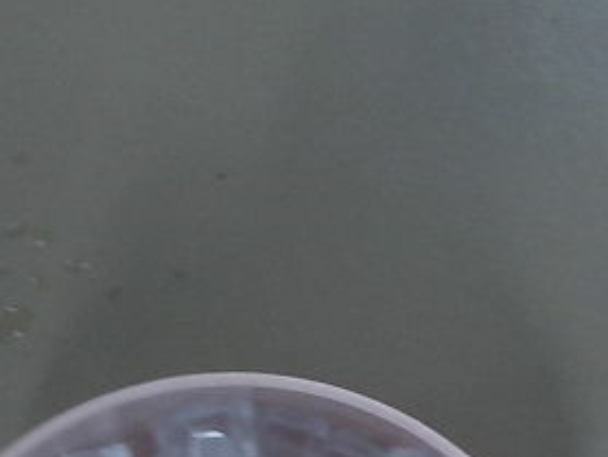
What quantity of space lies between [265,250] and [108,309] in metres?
0.062

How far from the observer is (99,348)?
38.0 cm

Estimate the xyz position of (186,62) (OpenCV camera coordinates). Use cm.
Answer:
(-4.2, -6.0, 38.8)

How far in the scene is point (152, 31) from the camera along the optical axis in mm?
392

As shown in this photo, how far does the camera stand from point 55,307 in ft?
1.262

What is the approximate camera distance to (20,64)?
39.8cm

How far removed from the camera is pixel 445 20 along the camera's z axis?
1.231 feet

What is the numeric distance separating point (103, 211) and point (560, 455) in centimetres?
18.9

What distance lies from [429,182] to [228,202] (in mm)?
74

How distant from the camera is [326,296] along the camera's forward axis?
14.55 inches

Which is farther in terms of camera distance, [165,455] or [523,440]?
[523,440]

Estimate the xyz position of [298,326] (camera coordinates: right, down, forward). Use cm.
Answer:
(-0.2, 3.6, 37.0)

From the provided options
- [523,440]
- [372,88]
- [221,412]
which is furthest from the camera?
[372,88]

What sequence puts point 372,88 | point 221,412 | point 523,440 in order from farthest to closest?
point 372,88 → point 523,440 → point 221,412

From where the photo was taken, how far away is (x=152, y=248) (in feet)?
1.253

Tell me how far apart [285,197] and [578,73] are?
0.380 feet

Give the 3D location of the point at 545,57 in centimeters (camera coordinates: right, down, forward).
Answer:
(8.8, -6.2, 36.8)

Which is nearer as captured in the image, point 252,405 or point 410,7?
point 252,405

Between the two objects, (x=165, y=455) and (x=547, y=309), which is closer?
(x=165, y=455)

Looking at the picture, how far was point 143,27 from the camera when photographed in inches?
15.46

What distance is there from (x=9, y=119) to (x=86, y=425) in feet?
0.490

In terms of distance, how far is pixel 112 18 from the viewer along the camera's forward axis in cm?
39.5
